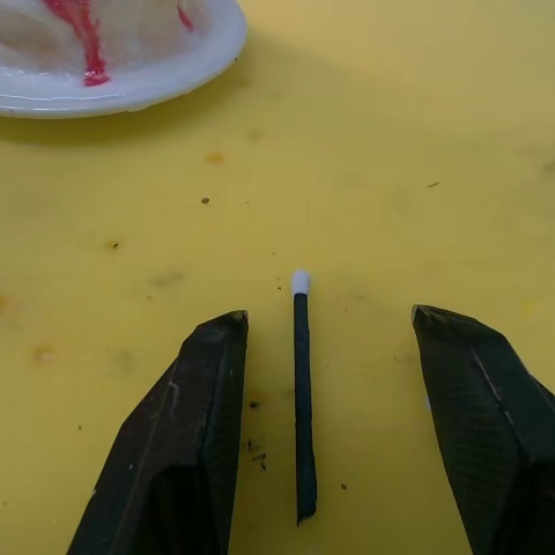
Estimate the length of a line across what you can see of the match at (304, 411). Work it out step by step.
Physical span ≈ 5.6 cm
Edge pixels: (301, 271), (307, 518)
Span in the image = √((307 − 301)² + (518 − 271)²) = 247 px
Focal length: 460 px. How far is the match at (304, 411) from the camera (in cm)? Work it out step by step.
Depth = focal length × physical span / span in the image = 460 × 5.6 / 247 = 10.4 cm
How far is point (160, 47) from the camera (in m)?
0.146
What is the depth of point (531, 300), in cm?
12.4
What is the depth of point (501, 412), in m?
0.065
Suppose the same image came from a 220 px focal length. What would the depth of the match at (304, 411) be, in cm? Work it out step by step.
Depth = focal length × physical span / span in the image = 220 × 5.6 / 247 = 5.0 cm
